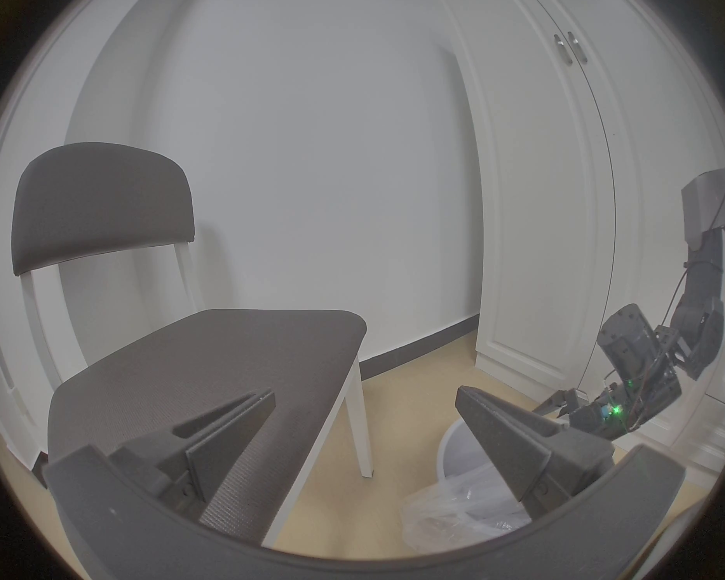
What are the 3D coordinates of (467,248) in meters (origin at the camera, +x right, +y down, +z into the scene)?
(0.500, -0.201, 0.883)

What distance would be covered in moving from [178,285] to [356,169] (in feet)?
2.09

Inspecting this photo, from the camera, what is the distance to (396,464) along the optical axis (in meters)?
0.41

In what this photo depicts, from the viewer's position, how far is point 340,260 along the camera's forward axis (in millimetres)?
633

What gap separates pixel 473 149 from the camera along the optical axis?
799 mm

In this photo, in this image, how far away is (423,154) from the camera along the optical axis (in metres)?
0.69

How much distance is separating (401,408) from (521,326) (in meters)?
0.47

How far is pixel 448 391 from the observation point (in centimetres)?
63.7

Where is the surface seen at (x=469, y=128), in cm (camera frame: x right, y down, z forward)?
(54.4, -82.1, 76.9)

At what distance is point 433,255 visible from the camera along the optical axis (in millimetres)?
798

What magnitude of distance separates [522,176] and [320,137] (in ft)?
2.00

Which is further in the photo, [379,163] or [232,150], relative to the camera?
[379,163]

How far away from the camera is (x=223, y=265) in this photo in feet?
1.59

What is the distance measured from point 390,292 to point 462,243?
447 mm

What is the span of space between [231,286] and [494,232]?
2.659 ft

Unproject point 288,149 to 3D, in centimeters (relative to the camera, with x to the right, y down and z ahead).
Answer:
(-21.8, -41.3, 49.6)

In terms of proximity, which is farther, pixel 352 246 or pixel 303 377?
pixel 352 246

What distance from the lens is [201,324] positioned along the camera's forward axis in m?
0.26

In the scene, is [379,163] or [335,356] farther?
[379,163]

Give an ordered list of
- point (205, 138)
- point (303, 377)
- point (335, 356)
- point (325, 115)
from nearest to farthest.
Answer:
point (303, 377) → point (335, 356) → point (205, 138) → point (325, 115)

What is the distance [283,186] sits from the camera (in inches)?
20.28

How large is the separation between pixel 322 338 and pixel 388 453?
1.521ft

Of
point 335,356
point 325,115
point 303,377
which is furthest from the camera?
point 325,115
